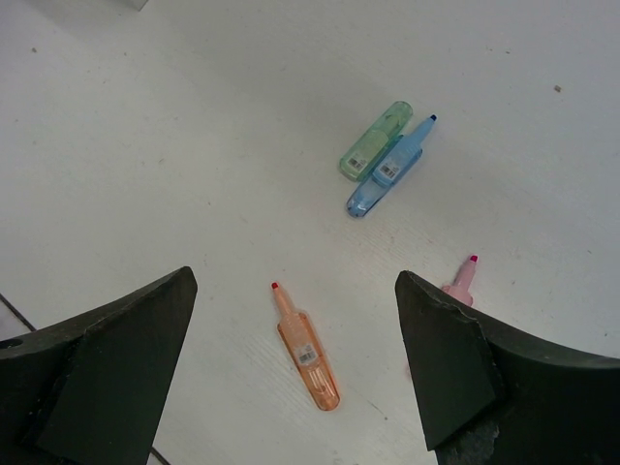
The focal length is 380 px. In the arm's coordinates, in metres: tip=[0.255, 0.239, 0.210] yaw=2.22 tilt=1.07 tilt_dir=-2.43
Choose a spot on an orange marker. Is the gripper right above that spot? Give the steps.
Orange marker: pixel (295, 329)
Spot straight below the gripper: (327, 295)
Gap right in the image ≈ -0.027 m
Gap up in the image ≈ -0.030 m
Image right, in the arm's axes = (cos(yaw), sin(yaw)) = (cos(2.22), sin(2.22)) = (-0.605, 0.797)
Image up, in the arm's axes = (-sin(yaw), cos(yaw)) = (-0.797, -0.605)
Move = gap right × image right + gap up × image up = -0.027 × (-0.605, 0.797) + (-0.030) × (-0.797, -0.605) = (0.040, -0.003) m
New position = tip + move = (0.255, 0.239) + (0.040, -0.003) = (0.295, 0.236) m
Length of the move = √(0.040² + (-0.003)²) = 0.040 m
Lined up (within 0.02 m)? 0.040 ≥ 0.02, so no
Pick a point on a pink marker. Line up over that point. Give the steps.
Pink marker: pixel (459, 290)
Spot straight below the gripper: (327, 295)
Gap right in the image ≈ 0.110 m
Gap up in the image ≈ 0.004 m
Image right, in the arm's axes = (cos(yaw), sin(yaw)) = (cos(2.22), sin(2.22)) = (-0.605, 0.797)
Image up, in the arm's axes = (-sin(yaw), cos(yaw)) = (-0.797, -0.605)
Move = gap right × image right + gap up × image up = 0.110 × (-0.605, 0.797) + 0.004 × (-0.797, -0.605) = (-0.070, 0.085) m
New position = tip + move = (0.255, 0.239) + (-0.070, 0.085) = (0.185, 0.324) m
Length of the move = √((-0.070)² + 0.085²) = 0.110 m
Lined up before the move (within 0.02 m)? 0.110 ≥ 0.02, so no
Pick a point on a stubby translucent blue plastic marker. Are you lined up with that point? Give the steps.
Stubby translucent blue plastic marker: pixel (405, 152)
Spot straight below the gripper: (327, 295)
Gap right in the image ≈ 0.069 m
Gap up in the image ≈ 0.124 m
Image right, in the arm's axes = (cos(yaw), sin(yaw)) = (cos(2.22), sin(2.22)) = (-0.605, 0.797)
Image up, in the arm's axes = (-sin(yaw), cos(yaw)) = (-0.797, -0.605)
Move = gap right × image right + gap up × image up = 0.069 × (-0.605, 0.797) + 0.124 × (-0.797, -0.605) = (-0.141, -0.020) m
New position = tip + move = (0.255, 0.239) + (-0.141, -0.020) = (0.114, 0.219) m
Length of the move = √((-0.141)² + (-0.020)²) = 0.142 m
Lined up (within 0.02 m)? 0.142 ≥ 0.02, so no
